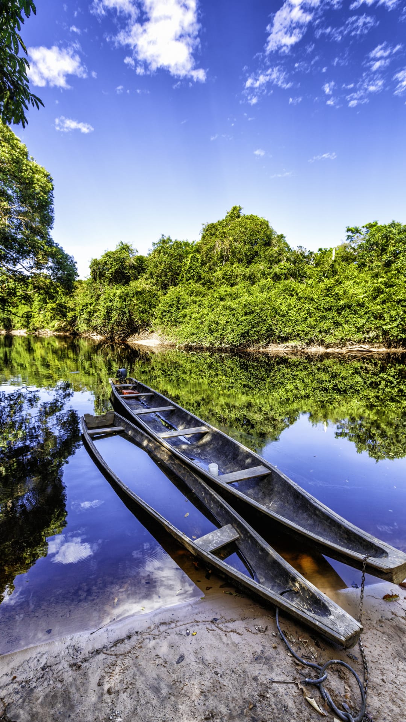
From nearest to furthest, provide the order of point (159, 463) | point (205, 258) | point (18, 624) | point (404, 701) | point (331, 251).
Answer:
point (404, 701) → point (18, 624) → point (159, 463) → point (331, 251) → point (205, 258)

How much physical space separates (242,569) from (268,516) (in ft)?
1.85

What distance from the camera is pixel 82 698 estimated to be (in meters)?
1.83

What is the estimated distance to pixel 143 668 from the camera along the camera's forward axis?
2.00m

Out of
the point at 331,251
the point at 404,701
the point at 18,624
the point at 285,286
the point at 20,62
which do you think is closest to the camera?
the point at 404,701

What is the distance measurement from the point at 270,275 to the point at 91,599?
3072cm

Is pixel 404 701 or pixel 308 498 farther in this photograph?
pixel 308 498

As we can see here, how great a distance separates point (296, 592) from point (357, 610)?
69 centimetres

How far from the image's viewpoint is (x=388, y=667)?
6.37 ft

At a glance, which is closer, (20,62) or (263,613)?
(263,613)

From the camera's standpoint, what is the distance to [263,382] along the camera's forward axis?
11930mm

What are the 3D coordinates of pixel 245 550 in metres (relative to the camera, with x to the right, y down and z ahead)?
(0.41, 1.86, 2.82)

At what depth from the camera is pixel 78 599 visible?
2.63 meters

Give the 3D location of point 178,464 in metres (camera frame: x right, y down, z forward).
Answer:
(-0.40, 1.67, 4.62)

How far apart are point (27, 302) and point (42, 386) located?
603 cm

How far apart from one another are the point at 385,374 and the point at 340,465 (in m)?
10.1

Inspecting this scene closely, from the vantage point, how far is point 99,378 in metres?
13.0

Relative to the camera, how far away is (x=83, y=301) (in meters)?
34.0

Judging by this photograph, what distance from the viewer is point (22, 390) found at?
10594 mm

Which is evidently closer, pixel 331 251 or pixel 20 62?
pixel 20 62

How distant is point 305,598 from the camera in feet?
7.13

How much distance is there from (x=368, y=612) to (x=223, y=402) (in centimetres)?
687

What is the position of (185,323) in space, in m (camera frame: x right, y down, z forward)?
(-1.65, -3.42, 26.62)
